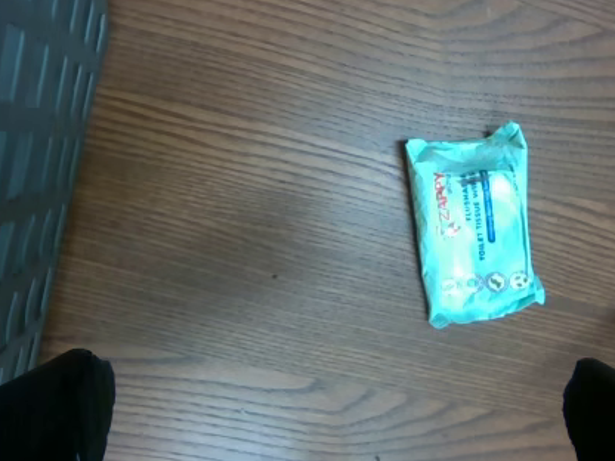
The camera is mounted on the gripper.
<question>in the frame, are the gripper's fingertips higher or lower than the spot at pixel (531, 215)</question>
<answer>lower</answer>
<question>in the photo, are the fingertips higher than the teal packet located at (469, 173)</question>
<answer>no</answer>
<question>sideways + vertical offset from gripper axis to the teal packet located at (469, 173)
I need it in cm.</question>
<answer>right by 8.7, then down by 4.3</answer>
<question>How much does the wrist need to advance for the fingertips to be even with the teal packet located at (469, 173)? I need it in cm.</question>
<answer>21.8</answer>
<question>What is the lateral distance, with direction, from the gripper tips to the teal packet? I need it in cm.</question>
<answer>right by 8.7</answer>
